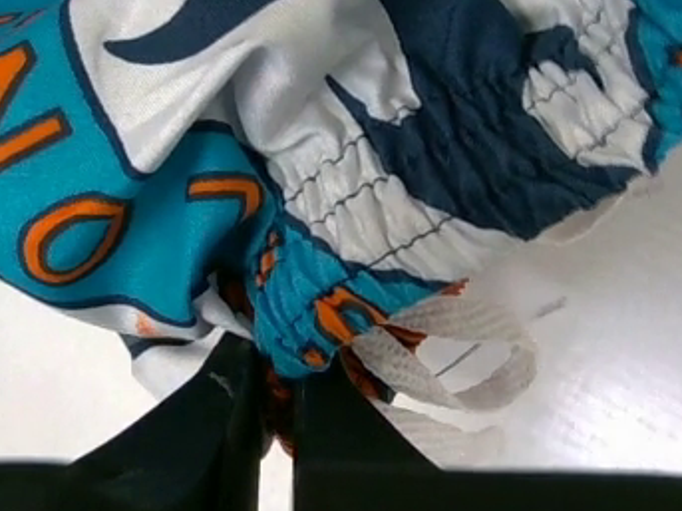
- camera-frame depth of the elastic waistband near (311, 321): 10.5 cm
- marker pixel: not found
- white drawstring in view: Y
